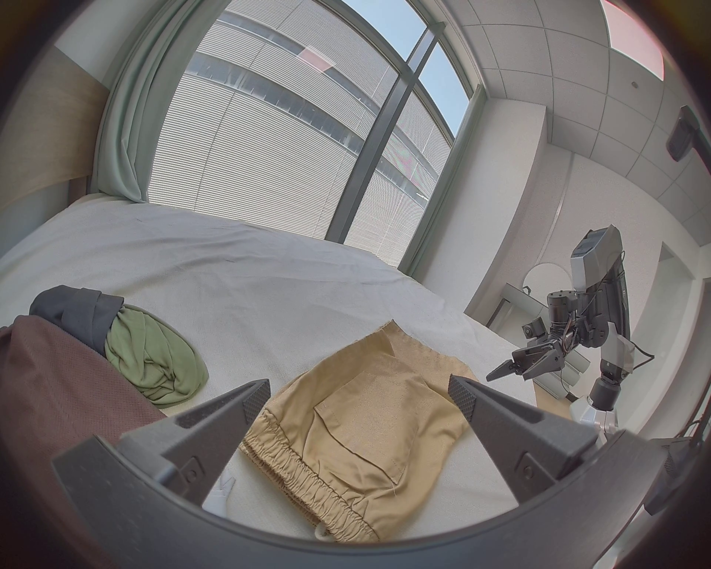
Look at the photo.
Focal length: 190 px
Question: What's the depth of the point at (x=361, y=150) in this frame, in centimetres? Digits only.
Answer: 133.9

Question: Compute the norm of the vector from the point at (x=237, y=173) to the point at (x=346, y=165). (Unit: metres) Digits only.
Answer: 0.804

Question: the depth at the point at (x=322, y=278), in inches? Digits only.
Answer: 25.5

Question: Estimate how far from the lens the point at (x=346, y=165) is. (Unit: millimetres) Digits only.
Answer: 1333

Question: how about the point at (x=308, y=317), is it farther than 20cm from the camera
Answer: Yes.

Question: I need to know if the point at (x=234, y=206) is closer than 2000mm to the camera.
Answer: Yes.

